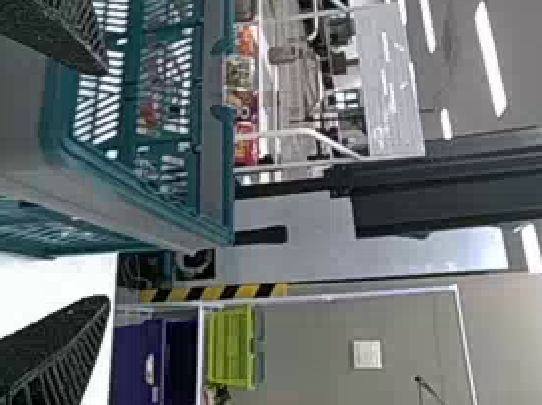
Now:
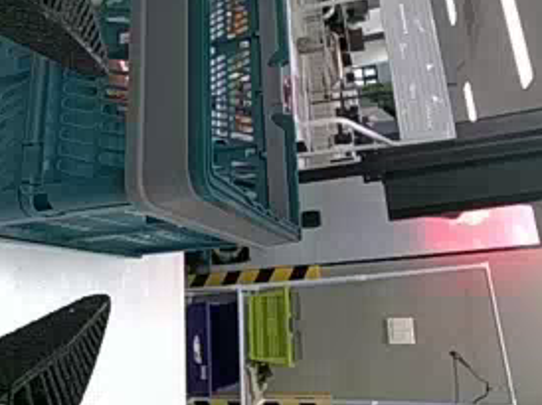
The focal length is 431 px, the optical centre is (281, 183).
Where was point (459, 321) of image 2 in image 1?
[427, 345]
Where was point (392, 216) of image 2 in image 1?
[360, 233]
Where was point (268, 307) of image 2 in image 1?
[229, 325]
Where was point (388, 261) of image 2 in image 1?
[357, 282]
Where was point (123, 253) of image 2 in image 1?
[30, 253]
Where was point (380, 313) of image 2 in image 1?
[347, 335]
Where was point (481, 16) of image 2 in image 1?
[459, 45]
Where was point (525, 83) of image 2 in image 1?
[498, 112]
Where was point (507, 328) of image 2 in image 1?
[475, 354]
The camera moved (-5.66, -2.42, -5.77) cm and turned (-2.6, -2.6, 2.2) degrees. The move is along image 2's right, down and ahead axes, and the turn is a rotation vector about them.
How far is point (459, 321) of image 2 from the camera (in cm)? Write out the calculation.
Same point in image 1: (427, 345)
Lens distortion: small
Without the rotation = (427, 345) rotated by (2.6, 2.6, -2.2) degrees = (452, 319)
Shift in x = 452 − 459 = -7 px, too small to triangulate
Estimated depth ≈ 202.0 cm
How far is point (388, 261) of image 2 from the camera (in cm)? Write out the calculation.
Same point in image 1: (357, 282)
Lens distortion: small
Without the rotation = (357, 282) rotated by (2.6, 2.6, -2.2) degrees = (380, 259)
Shift in x = 380 − 388 = -8 px, too small to triangulate
Estimated depth ≈ 220.3 cm
